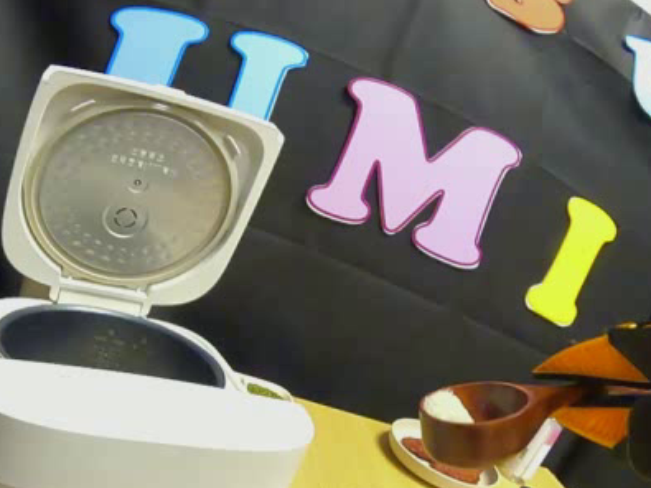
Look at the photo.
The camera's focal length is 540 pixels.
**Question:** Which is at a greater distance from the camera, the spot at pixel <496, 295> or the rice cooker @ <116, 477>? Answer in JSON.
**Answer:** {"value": "spot at pixel <496, 295>"}

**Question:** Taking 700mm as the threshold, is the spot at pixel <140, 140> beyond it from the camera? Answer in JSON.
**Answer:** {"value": false}

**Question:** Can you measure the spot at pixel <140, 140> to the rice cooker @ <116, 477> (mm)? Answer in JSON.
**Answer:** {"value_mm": 344}

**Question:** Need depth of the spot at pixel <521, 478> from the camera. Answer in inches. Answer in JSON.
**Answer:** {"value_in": 32.1}

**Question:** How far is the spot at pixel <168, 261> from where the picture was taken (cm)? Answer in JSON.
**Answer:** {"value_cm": 51.2}

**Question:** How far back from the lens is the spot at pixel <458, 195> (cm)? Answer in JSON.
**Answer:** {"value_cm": 93.6}

